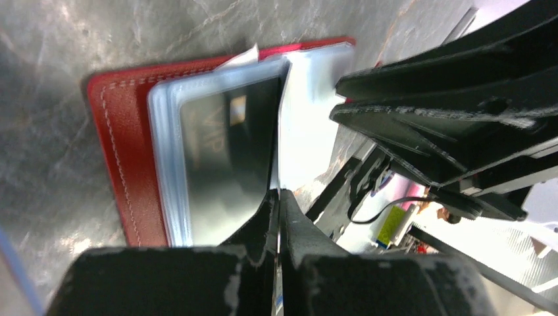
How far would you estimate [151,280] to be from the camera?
3.1 cm

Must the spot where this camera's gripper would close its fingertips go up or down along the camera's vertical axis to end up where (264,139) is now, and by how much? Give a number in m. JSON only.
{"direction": "up", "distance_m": 0.029}

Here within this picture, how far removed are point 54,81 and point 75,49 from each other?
1.0 centimetres

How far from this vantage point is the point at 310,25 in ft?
0.489

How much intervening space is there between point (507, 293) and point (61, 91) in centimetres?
401.8

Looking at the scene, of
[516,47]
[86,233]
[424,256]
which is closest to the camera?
[424,256]

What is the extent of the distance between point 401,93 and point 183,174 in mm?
131

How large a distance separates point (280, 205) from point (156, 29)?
76mm

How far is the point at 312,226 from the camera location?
0.094 meters

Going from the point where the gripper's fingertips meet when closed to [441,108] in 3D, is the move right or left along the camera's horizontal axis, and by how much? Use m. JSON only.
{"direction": "right", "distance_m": 0.077}

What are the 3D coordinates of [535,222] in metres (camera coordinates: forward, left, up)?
(0.290, -0.259, -0.065)

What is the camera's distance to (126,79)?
8.8 centimetres

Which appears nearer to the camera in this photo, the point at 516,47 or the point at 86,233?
the point at 86,233

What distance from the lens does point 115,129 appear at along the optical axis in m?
0.093

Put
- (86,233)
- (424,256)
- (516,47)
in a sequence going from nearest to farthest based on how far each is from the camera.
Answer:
(424,256)
(86,233)
(516,47)

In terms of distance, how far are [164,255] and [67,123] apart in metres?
0.072

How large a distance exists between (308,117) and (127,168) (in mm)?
113

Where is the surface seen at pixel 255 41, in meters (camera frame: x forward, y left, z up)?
(0.124, 0.012, 0.052)

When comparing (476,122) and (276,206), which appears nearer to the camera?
(276,206)

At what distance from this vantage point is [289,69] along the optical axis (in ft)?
0.481

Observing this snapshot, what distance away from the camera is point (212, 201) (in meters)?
0.146

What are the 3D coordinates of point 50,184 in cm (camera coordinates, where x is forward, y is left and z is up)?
(8.5, 7.0, -0.8)

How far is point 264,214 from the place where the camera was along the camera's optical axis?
105 millimetres

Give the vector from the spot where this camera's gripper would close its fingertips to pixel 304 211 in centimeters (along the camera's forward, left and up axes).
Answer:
(10.9, -2.1, -2.9)

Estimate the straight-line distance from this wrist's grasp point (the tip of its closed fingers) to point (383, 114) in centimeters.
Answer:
7.0

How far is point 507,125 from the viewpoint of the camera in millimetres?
135

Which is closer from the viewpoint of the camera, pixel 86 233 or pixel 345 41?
pixel 86 233
